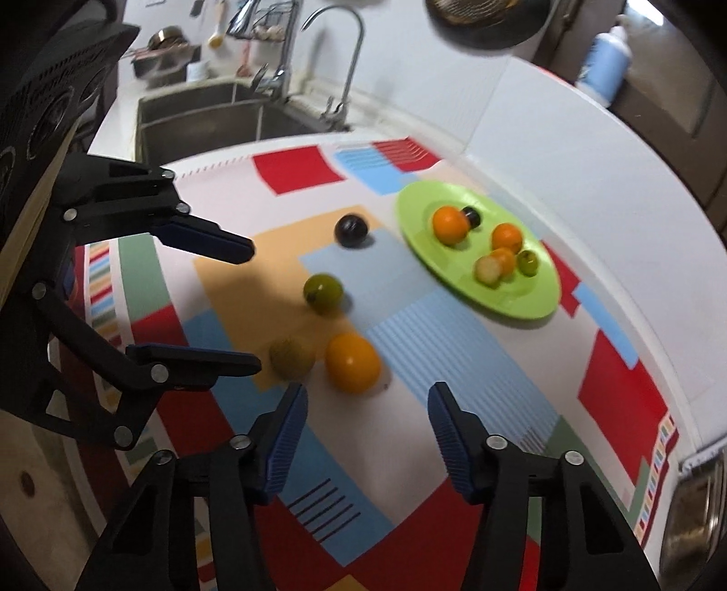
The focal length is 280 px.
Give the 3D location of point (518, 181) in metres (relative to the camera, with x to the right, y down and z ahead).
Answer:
(0.228, -0.199, 0.346)

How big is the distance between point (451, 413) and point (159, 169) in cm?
18.4

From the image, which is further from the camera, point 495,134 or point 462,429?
point 495,134

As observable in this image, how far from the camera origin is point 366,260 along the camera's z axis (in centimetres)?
24.0

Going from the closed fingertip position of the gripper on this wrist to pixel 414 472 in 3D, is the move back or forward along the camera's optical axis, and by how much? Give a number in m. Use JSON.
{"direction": "forward", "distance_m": 0.020}

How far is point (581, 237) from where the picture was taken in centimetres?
30.4

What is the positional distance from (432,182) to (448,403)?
314 millimetres

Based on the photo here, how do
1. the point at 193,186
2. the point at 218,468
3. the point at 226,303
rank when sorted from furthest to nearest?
the point at 193,186 → the point at 226,303 → the point at 218,468

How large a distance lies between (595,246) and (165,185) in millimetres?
469

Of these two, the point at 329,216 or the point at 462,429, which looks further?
the point at 329,216

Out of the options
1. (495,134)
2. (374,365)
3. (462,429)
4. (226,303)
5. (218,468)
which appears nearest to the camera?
(218,468)

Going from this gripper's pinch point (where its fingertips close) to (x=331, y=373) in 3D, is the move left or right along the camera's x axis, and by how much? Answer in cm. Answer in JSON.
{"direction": "left", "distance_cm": 2.2}

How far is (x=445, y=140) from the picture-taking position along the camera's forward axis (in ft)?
1.316

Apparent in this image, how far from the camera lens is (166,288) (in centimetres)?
17.2

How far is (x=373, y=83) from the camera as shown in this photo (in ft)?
1.428

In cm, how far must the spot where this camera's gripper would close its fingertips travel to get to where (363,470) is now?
5.6

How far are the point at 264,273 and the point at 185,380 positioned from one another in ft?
0.415

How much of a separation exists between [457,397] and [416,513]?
0.086 m

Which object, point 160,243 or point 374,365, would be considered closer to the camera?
point 374,365

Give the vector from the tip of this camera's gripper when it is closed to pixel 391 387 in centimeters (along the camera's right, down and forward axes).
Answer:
(1.5, 1.2, 5.0)

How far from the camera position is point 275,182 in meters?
0.277

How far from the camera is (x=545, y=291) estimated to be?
26.7 centimetres

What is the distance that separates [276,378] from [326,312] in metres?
0.061

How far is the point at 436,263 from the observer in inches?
9.25

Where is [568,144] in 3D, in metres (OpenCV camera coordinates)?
(0.274, -0.229, 0.255)

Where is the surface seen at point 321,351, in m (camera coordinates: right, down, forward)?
(-0.031, 0.025, 0.181)

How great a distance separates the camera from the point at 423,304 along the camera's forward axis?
0.746ft
